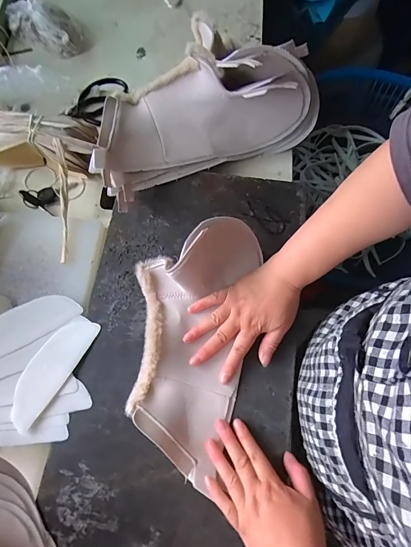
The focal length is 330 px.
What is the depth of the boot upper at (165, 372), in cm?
41.7
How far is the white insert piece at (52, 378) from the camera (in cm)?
43.5
